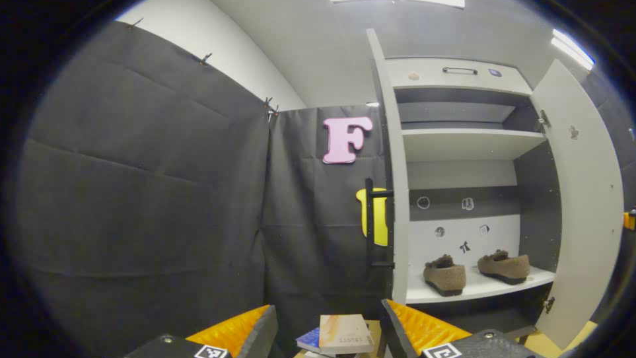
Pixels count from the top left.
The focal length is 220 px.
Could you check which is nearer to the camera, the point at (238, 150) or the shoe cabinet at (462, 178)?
It's the shoe cabinet at (462, 178).
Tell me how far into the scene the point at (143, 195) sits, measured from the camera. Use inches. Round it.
I'd say 23 in.
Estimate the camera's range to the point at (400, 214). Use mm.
That's 210 mm.
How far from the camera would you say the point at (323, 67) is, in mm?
Somewhere near 2277 mm.
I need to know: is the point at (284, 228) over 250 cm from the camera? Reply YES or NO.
NO
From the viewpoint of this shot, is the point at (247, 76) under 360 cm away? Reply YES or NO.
YES
